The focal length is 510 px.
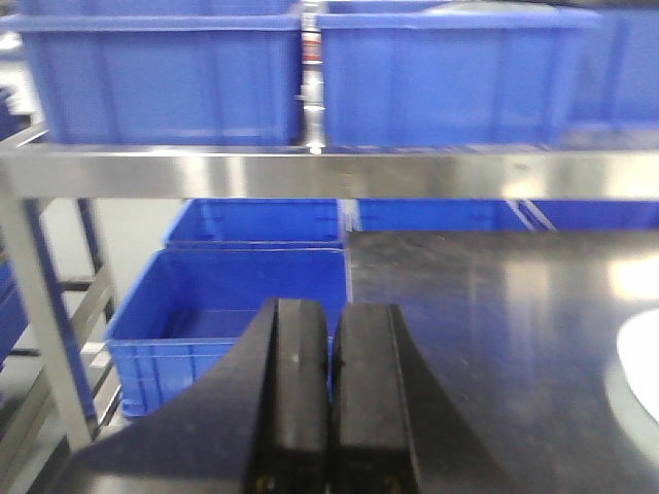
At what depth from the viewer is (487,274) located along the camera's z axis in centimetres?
56.6

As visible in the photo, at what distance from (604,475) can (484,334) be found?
0.493 ft

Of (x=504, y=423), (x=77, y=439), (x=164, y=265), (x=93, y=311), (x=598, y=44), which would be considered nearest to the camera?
(x=504, y=423)

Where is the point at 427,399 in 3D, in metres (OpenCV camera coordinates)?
(0.018, 0.029, 0.083)

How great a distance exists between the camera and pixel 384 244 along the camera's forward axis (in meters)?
0.63

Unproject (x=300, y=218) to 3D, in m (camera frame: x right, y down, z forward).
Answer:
(-0.052, -0.014, 1.445)

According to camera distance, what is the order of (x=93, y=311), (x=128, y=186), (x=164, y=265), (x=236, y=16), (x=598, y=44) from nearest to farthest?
1. (x=236, y=16)
2. (x=128, y=186)
3. (x=598, y=44)
4. (x=164, y=265)
5. (x=93, y=311)

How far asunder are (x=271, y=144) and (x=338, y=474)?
1.992 feet

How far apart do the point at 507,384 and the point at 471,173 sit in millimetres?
291

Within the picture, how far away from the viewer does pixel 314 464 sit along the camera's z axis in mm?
79

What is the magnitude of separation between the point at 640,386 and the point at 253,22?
516 mm

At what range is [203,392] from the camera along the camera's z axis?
0.08 meters

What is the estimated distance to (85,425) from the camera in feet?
2.65

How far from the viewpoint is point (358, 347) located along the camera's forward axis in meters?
0.10

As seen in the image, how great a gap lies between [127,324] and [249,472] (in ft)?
3.08

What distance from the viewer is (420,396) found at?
0.275 feet

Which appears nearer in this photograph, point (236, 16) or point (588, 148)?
point (236, 16)

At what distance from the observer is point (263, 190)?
2.119 ft

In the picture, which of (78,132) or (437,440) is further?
(78,132)

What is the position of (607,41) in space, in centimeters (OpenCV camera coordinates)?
(40.8, -25.8, 72.6)

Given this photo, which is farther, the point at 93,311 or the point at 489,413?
the point at 93,311

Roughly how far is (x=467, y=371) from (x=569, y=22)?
0.44 meters

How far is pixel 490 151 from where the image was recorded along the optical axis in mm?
638
